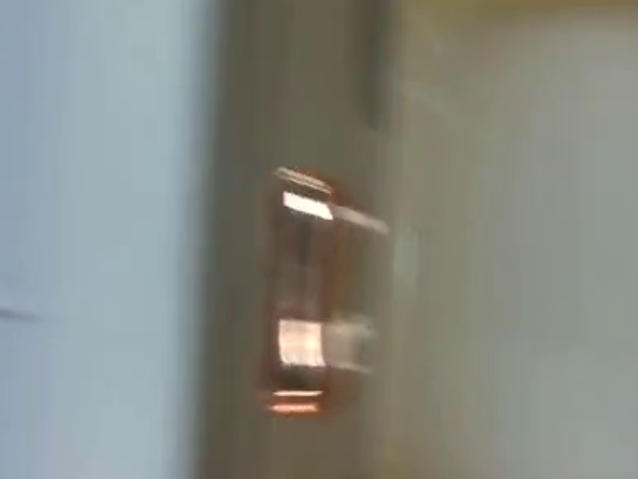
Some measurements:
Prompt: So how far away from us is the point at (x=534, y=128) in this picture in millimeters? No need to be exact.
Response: 437 mm.

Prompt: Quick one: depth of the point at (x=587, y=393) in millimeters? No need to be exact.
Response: Roughly 406 mm from the viewpoint.

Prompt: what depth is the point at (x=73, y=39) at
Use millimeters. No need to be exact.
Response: The depth is 505 mm.

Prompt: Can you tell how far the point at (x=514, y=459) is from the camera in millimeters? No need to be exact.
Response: It's about 420 mm away.

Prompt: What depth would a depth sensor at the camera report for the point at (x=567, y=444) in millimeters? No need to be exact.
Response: Roughly 408 mm from the viewpoint.

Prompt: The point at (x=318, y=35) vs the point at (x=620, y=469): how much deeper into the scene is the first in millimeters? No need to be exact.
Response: The point at (x=318, y=35) is 76 mm farther back.

